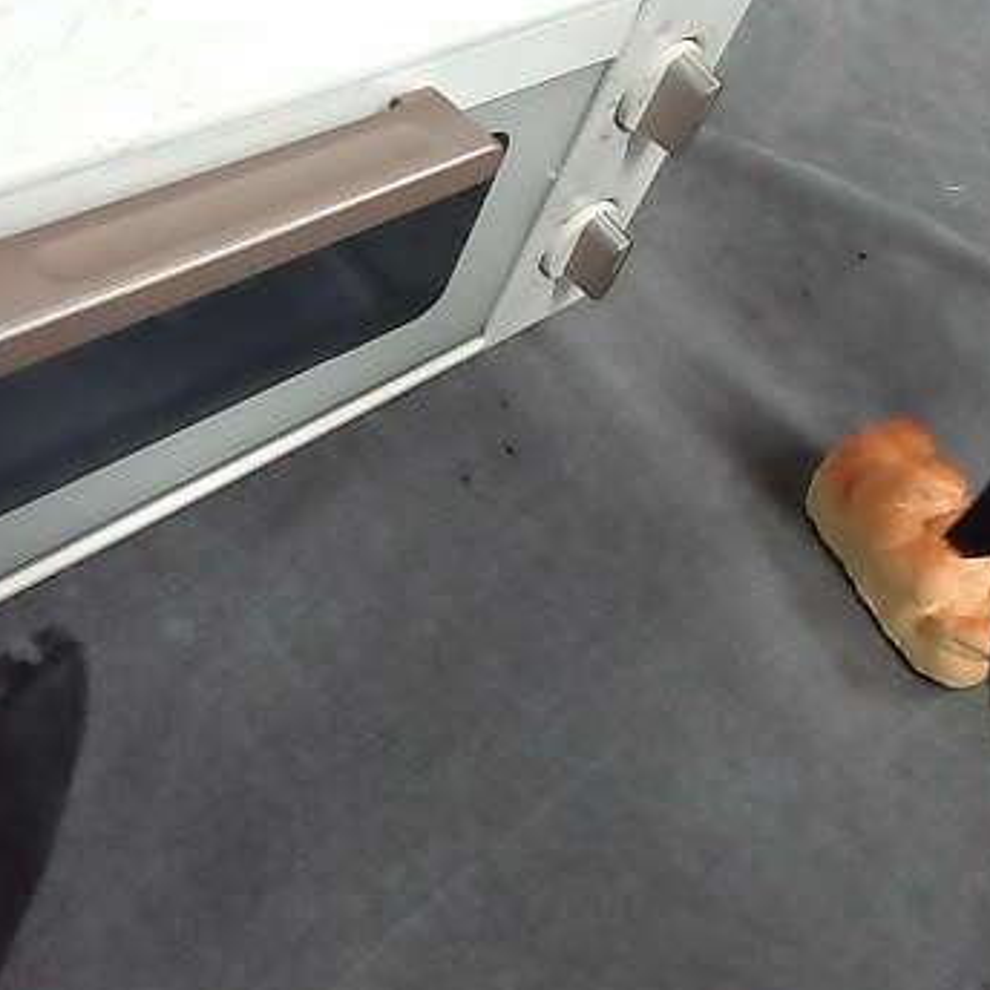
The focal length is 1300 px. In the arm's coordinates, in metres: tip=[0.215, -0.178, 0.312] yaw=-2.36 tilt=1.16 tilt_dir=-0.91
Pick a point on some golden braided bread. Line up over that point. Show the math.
Golden braided bread: at (916, 551)
Spot straight below the gripper: below the picture
Offset right in the picture ≈ 0.215 m
Offset up in the picture ≈ 0.228 m
Picture right, in the arm's axes = (cos(yaw), sin(yaw)) = (cos(-2.36), sin(-2.36)) = (-0.710, -0.704)
Picture up, in the arm's axes = (-sin(yaw), cos(yaw)) = (0.704, -0.710)
Move = offset right · picture right + offset up · picture up = 0.215 · (-0.710, -0.704) + 0.228 · (0.704, -0.710) = (0.008, -0.313) m
New position = tip + move = (0.215, -0.178) + (0.008, -0.313) = (0.223, -0.491) m
Distance to move = √(0.008² + (-0.313)²) = 0.313 m
Lined up before the move (within 0.02 m)? 0.313 ≥ 0.02, so no
